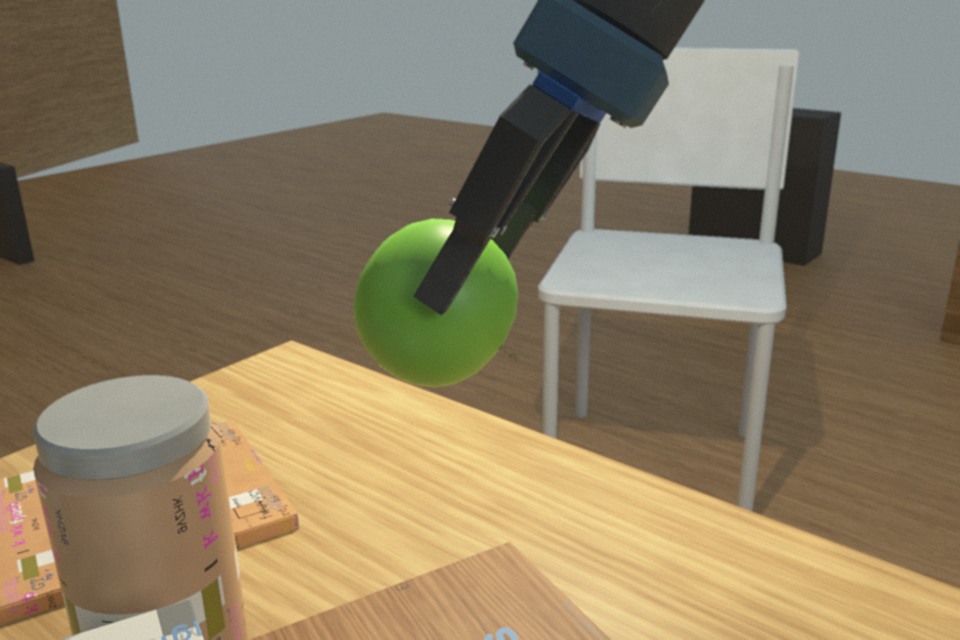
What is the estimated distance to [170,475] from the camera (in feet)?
1.237

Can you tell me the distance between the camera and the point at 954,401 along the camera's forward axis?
217.3 centimetres

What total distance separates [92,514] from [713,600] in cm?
32.2

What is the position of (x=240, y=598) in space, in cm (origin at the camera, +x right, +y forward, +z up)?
(-11.8, 43.7, -13.8)

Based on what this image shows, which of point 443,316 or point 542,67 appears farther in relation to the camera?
point 443,316

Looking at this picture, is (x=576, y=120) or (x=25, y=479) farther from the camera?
(x=25, y=479)

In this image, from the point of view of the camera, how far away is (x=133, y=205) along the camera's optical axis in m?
4.046

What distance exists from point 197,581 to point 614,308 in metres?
1.249

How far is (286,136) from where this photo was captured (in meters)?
5.605

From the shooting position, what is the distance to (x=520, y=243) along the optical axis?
11.247 ft

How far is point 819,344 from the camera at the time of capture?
2501mm

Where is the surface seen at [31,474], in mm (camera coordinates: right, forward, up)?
(-303, 597, -104)

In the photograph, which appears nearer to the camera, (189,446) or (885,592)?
(189,446)

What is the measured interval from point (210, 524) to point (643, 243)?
1.561 metres

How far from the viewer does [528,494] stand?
1.924 ft

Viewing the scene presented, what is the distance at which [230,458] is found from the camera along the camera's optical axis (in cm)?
61.3

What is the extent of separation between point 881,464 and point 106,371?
1947 millimetres

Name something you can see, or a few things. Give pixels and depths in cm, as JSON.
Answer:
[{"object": "jar", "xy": [139, 505], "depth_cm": 37.1}]
